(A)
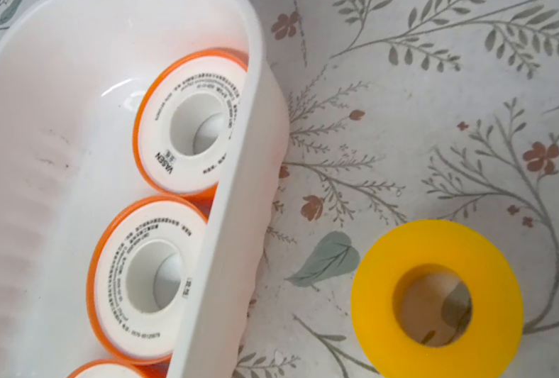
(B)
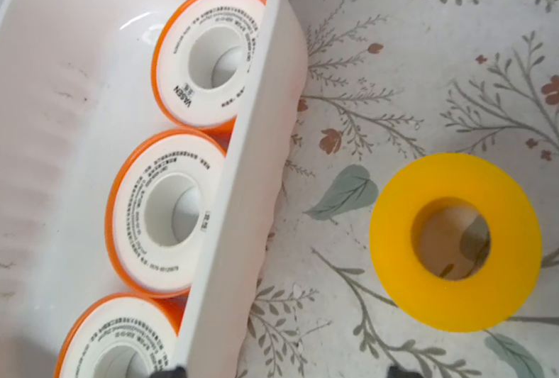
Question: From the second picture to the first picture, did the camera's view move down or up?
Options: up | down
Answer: up

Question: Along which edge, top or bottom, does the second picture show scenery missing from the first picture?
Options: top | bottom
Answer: bottom

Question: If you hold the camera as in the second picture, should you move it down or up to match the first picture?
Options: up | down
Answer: up

